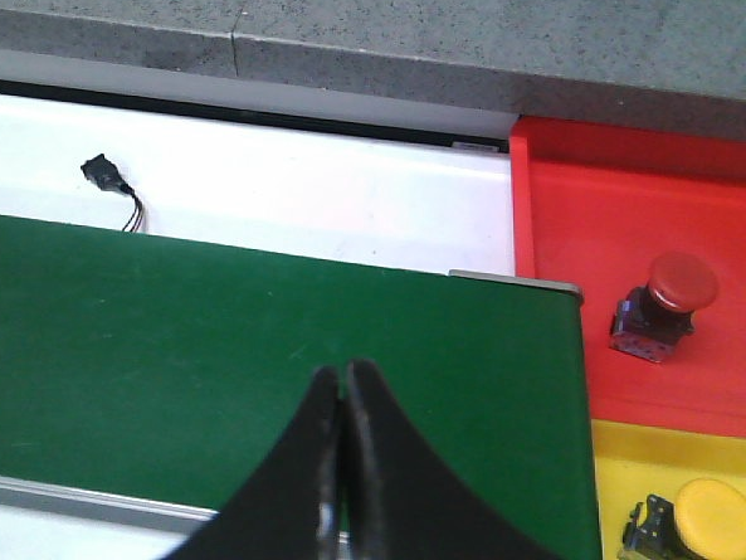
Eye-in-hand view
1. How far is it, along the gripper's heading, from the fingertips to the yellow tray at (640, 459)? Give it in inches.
7.7
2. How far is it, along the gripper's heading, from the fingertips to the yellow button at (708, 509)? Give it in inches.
4.8
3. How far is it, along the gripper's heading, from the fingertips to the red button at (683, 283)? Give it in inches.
8.8
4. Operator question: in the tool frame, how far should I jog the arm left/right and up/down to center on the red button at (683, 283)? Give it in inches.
right 7.6 and down 2.9
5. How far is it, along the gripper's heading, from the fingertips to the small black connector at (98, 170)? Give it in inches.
14.8
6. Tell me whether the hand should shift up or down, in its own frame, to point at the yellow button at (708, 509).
down
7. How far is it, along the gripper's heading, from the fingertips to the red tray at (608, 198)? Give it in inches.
14.5
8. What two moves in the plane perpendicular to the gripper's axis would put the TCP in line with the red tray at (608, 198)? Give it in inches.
right 8.3 and down 2.6
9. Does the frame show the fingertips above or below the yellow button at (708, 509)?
above
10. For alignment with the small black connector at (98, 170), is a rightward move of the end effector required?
no
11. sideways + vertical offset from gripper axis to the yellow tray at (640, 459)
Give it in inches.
right 6.9 and down 6.9
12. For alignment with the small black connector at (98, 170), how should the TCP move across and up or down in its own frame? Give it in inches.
left 7.4 and down 1.7
